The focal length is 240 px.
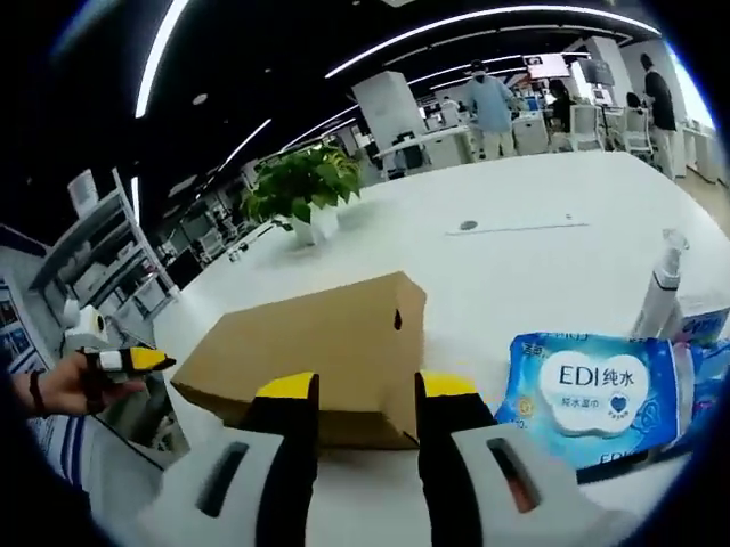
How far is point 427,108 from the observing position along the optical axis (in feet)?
16.288

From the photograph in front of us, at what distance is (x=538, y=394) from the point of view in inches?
4.91

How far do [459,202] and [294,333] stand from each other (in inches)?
20.49

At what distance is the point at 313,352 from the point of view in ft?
0.591

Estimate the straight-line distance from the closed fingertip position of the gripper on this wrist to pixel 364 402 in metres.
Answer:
0.027

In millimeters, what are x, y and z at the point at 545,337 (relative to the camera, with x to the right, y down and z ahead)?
(153, 58, 157)

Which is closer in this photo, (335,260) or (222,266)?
(335,260)

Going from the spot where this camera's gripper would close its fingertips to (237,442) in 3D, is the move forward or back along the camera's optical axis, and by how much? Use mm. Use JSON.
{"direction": "back", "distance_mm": 77}

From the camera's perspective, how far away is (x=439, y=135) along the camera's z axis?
8.647 ft

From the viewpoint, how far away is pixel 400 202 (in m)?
0.747

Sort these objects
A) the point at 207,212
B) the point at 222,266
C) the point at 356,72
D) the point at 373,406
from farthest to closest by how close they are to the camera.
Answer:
the point at 207,212, the point at 356,72, the point at 222,266, the point at 373,406

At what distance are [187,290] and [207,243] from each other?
414.2cm

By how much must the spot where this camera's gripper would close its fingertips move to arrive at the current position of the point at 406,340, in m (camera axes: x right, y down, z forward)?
(0.022, 0.002, 0.062)

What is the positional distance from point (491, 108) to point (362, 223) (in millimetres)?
2253

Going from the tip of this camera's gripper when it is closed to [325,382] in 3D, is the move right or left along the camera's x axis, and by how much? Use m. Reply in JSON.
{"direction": "left", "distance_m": 0.039}

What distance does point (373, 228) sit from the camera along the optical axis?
64.3cm

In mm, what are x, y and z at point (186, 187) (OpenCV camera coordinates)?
(-4517, -2075, 4548)

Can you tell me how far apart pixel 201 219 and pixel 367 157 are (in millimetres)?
4383

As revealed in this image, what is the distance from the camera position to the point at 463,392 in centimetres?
8.2

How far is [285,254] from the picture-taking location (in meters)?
0.789

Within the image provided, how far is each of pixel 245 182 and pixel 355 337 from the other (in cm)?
660.4

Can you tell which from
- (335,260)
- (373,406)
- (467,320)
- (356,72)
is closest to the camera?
(373,406)

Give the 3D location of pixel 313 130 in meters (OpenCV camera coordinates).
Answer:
(-1.406, -3.702, 5.510)

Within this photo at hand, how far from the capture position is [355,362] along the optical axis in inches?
6.25

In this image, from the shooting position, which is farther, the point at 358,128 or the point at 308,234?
the point at 358,128

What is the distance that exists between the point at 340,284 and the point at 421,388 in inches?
15.08

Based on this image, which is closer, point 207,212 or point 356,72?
point 356,72
